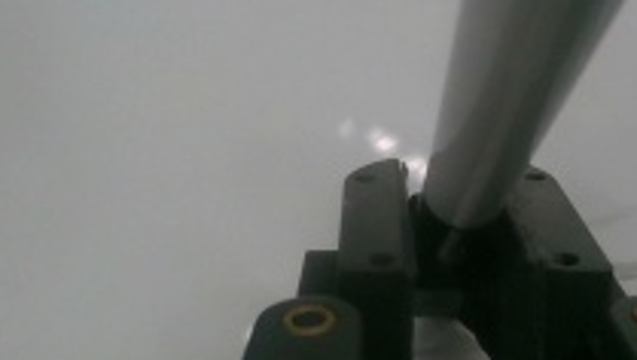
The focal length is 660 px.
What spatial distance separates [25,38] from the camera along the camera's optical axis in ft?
0.653

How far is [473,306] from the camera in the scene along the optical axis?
10.3 centimetres

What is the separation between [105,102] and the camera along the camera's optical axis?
0.586 feet

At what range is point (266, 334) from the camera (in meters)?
0.071

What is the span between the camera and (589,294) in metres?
0.074

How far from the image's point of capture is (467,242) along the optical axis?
9.7 centimetres

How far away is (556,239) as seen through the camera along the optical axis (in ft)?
0.264

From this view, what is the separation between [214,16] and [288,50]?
0.080ft

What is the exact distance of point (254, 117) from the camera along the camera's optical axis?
0.158 metres

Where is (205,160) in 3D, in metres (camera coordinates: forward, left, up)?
(0.161, 0.026, 0.005)

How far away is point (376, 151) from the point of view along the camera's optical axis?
0.470 feet

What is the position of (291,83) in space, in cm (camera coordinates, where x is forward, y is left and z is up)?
(15.6, 0.6, 2.2)

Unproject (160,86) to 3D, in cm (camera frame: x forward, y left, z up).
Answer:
(17.2, 3.9, 2.4)
